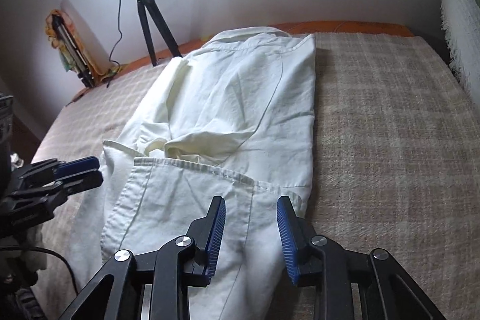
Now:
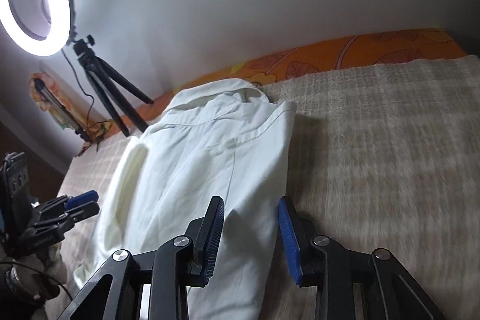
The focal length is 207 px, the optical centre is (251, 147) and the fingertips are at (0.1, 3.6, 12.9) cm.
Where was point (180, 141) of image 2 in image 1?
[227, 57]
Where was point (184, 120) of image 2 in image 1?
[229, 47]
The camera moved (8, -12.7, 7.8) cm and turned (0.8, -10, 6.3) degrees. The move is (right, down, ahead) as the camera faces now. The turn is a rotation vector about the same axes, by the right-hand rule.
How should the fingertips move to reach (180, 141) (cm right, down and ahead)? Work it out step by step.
Same point in image 1: (227, 57)
Lens distortion: too large to triangulate
Depth ≈ 22.5 cm
Right of the camera ≈ -8.1 cm
Down from the camera ≈ -0.6 cm
From the fingertips = (right, down, depth) - fingertips = (-8.1, -0.6, 22.5) - (0.1, 3.6, 12.9) = (-8.2, -4.2, 9.6) cm
Is that point where the fingertips would close? no
